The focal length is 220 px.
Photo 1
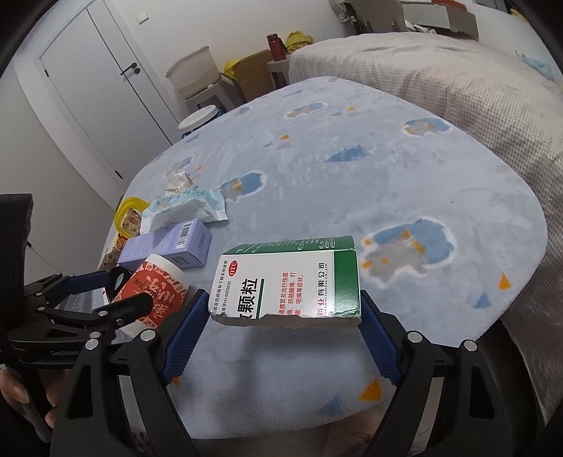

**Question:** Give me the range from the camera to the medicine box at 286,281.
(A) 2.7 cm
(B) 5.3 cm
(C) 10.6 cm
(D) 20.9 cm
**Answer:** C

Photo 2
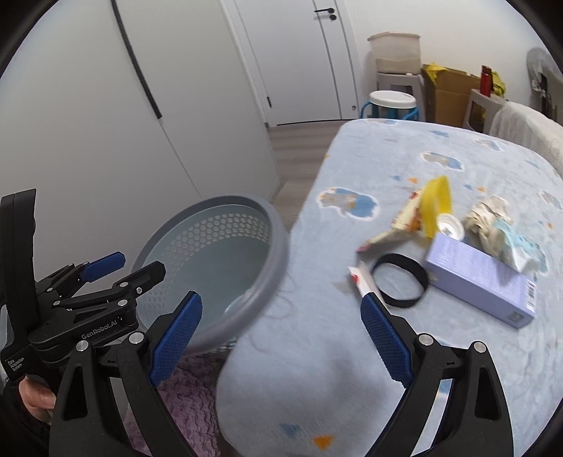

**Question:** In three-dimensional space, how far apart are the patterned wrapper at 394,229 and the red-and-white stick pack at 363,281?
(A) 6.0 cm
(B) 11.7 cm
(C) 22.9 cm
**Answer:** A

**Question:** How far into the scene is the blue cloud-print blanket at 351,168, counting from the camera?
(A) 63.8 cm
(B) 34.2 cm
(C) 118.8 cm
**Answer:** B

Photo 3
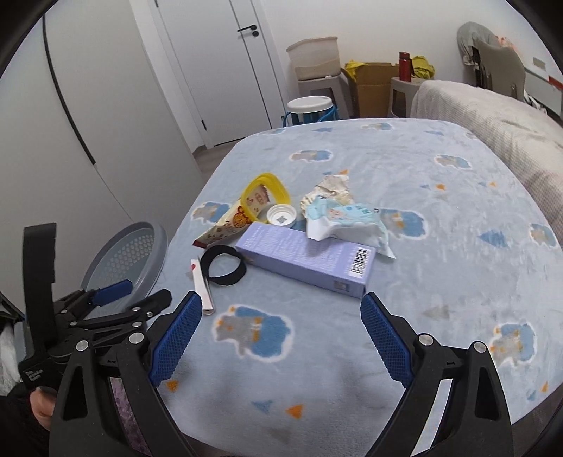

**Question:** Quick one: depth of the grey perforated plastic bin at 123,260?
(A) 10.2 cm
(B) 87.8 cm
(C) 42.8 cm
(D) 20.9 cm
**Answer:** C

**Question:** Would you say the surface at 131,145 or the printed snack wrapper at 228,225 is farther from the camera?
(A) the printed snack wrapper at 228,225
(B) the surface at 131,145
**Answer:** B

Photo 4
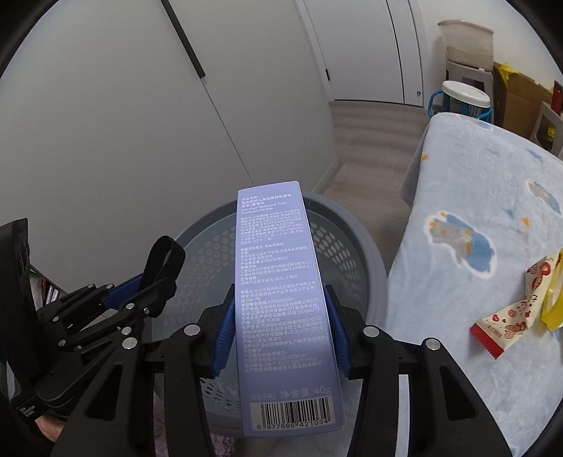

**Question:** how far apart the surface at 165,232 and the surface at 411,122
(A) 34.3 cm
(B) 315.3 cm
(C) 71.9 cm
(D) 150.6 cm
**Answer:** D

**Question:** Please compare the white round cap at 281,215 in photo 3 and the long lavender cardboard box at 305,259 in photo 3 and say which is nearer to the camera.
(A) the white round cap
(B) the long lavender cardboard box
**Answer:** B

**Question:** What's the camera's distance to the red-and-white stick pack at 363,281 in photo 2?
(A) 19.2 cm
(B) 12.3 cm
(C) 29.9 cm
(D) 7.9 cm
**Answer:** A

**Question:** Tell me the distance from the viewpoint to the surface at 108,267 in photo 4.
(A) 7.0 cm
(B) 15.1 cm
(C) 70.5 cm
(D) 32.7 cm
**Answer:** D

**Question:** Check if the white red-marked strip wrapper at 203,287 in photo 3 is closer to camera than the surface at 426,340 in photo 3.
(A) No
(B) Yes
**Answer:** A

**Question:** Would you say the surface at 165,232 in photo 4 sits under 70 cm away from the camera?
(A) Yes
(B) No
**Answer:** A

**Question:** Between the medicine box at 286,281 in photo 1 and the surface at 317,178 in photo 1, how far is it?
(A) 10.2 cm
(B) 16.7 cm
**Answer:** B

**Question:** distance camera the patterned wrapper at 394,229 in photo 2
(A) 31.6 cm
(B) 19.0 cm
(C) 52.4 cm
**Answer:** B

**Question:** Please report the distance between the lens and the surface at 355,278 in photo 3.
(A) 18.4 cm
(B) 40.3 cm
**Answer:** A

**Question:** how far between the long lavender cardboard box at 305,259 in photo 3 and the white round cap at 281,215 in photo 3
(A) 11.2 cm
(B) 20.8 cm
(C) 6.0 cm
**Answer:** A

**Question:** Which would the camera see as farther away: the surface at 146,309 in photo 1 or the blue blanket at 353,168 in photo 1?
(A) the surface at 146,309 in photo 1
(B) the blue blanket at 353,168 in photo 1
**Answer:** B

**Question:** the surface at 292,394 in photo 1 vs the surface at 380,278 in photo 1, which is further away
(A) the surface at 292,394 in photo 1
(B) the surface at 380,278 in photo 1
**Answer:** B

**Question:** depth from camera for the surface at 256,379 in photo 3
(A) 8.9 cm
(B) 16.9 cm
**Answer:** B

